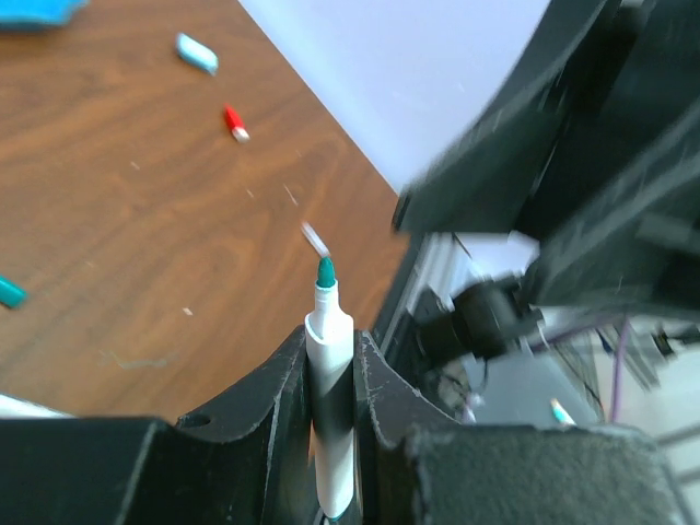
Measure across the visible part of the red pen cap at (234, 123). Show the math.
Physical span ≈ 4.6 cm
Edges: (225, 105), (243, 141)
Span in the image = √((243 − 225)² + (141 − 105)²) = 40 px
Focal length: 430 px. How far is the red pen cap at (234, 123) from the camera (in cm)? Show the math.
Depth = focal length × physical span / span in the image = 430 × 4.6 / 40 = 49.4 cm
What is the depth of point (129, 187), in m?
0.36
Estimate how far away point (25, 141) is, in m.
0.31
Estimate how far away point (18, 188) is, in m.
0.29
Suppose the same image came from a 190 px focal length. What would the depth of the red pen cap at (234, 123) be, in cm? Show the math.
Depth = focal length × physical span / span in the image = 190 × 4.6 / 40 = 21.8 cm
